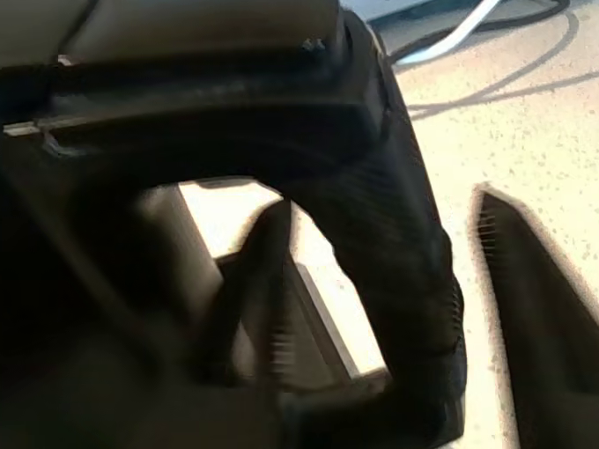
Question: What's the depth to the surface at column 476, row 406 in inches? Reply in plain English.
Answer: The distance between the camera and the surface at column 476, row 406 comes out to 9 inches.

Question: distance from camera to the surface at column 521, row 80 in inches? Reply in plain English.
Answer: The picture puts the surface at column 521, row 80 at a depth of 17 inches.

Question: Which sits closer to the camera, the surface at column 442, row 20 or the surface at column 536, row 159, in this frame? Reply in plain English.
Answer: Of the surface at column 442, row 20 and the surface at column 536, row 159, nearest the camera position is the surface at column 536, row 159.

Question: Tell me the distance from the viewpoint to the surface at column 370, row 3. I need it in inches. Reply in plain English.
Answer: The z-distance from the camera to the surface at column 370, row 3 is 19 inches.

Question: Given the surface at column 341, row 336 and the surface at column 540, row 37, return the one farther from the camera. Reply in plain English.
Answer: Between the surface at column 341, row 336 and the surface at column 540, row 37, the object deeper in the scene is the surface at column 540, row 37.

Question: In the actual world, the surface at column 536, row 159 is how far from the surface at column 442, row 20 in inches? Reply in plain English.
Answer: The 3D distance between the surface at column 536, row 159 and the surface at column 442, row 20 comes to 8 inches.

